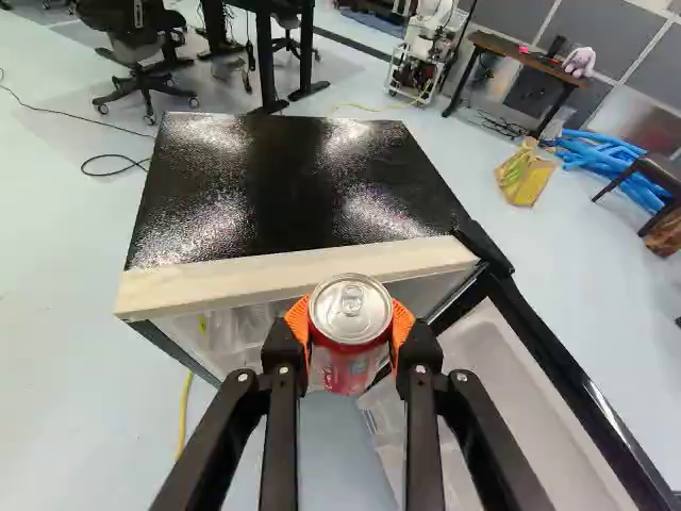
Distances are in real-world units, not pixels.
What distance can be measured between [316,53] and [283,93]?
3.561 feet

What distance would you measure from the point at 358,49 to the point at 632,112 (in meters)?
3.112

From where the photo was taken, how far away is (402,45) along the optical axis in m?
2.506

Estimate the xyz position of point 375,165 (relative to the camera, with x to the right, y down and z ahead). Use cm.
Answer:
(4.5, -18.2, 46.1)

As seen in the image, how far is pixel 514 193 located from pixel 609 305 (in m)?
0.932

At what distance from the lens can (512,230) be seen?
1745 millimetres

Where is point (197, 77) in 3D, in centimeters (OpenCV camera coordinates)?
(-134.9, -166.6, 221.5)

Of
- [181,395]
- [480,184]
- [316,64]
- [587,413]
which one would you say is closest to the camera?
[587,413]

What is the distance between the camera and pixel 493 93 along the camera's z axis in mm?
2753

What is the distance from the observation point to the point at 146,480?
0.718 m

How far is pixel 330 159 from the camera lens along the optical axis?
451 mm

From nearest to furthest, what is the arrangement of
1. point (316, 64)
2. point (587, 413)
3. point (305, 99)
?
point (587, 413) → point (305, 99) → point (316, 64)

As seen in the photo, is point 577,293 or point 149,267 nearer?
point 149,267

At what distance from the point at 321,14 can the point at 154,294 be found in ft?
17.418

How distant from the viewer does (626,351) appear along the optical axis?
1322 mm

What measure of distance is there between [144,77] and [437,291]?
7.980 ft

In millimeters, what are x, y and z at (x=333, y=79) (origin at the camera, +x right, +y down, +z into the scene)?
(-172, -1937, 2631)

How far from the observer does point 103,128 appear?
158.8cm

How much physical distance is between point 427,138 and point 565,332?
1841 millimetres

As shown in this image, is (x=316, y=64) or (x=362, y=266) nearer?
(x=362, y=266)

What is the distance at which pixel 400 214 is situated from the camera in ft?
1.307

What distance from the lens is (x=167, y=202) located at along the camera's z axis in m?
0.336

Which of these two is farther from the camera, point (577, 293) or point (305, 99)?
point (305, 99)
